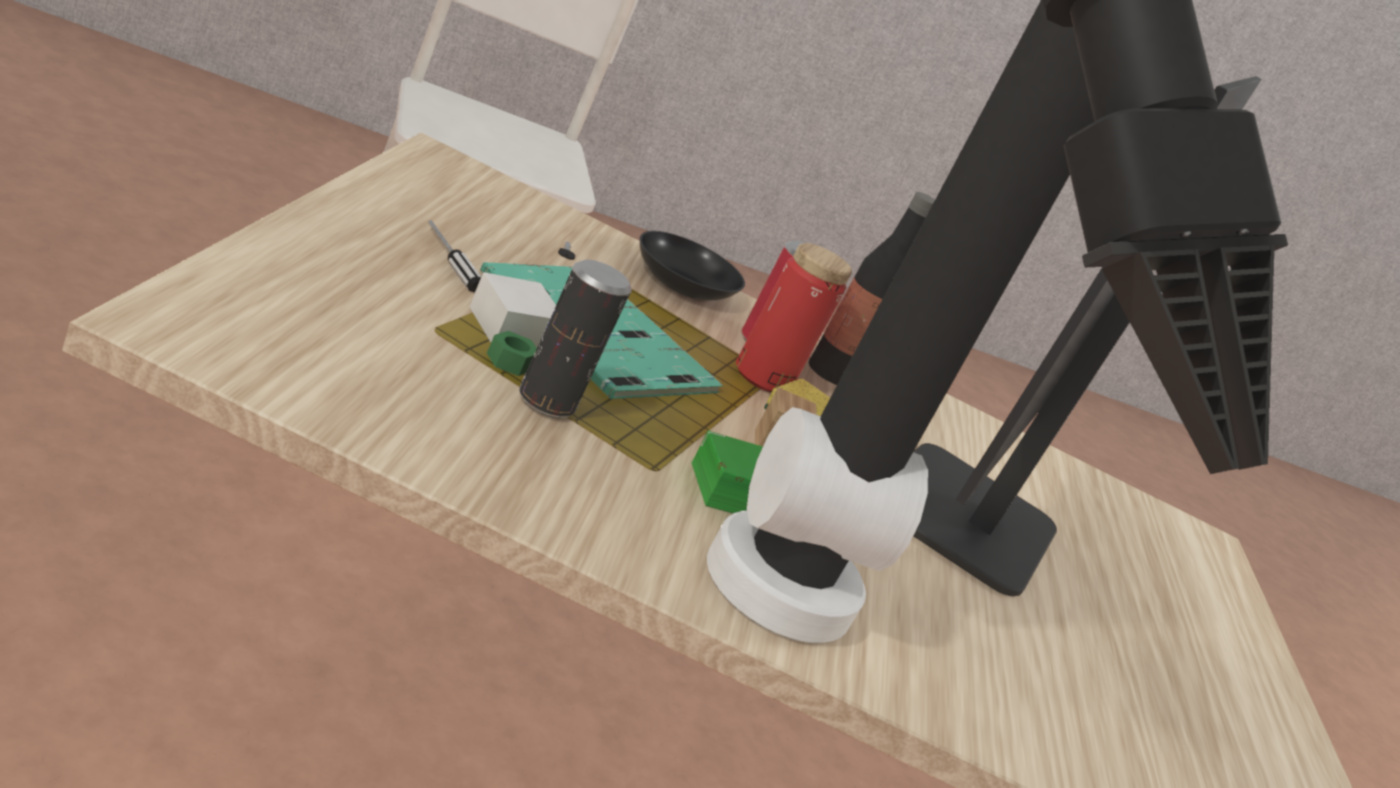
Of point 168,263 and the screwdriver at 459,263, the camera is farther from point 168,263.
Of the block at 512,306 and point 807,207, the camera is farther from point 807,207.
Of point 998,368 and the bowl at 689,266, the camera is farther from point 998,368.
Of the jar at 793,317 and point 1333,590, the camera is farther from point 1333,590.
